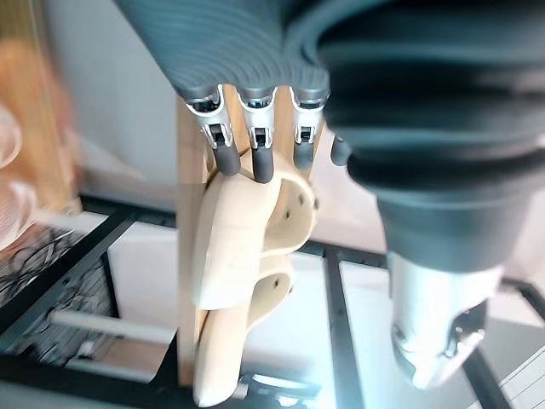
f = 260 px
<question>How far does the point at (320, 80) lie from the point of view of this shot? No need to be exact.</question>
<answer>Approximately 3 in.</answer>
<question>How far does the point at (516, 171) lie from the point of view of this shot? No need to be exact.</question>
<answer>Approximately 2 in.</answer>
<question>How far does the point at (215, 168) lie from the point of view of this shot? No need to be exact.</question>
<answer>Approximately 5 in.</answer>
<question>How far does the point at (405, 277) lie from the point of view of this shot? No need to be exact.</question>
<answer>Approximately 3 in.</answer>
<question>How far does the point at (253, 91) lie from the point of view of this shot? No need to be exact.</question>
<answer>Approximately 3 in.</answer>
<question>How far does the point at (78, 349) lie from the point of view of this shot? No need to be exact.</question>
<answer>Approximately 42 in.</answer>
